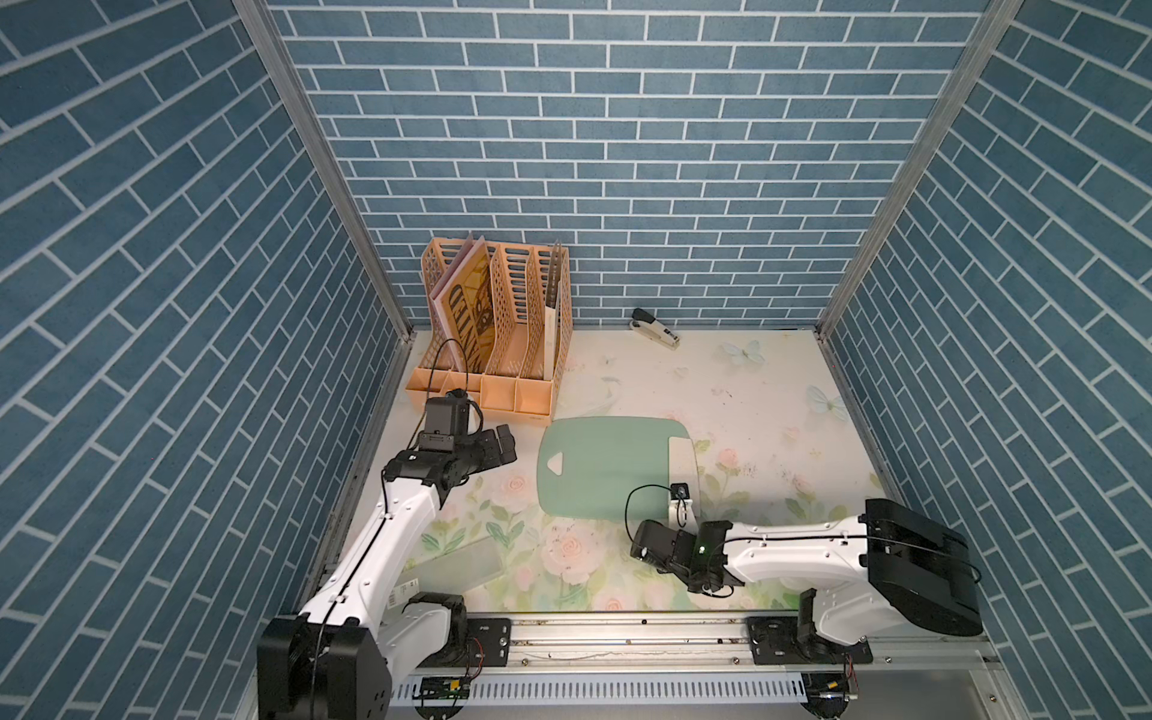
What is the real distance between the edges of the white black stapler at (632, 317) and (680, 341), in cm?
14.8
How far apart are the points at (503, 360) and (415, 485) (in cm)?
62.2
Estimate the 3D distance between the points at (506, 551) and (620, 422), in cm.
37.9
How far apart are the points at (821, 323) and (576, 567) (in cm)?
94.6
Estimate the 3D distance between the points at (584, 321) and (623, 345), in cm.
14.1
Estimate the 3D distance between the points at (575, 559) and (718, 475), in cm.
35.0
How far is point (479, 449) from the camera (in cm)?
73.5
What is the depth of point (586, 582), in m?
0.816
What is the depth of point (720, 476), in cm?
95.7
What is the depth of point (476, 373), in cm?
105.4
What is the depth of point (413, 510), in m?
0.517
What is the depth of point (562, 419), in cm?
104.6
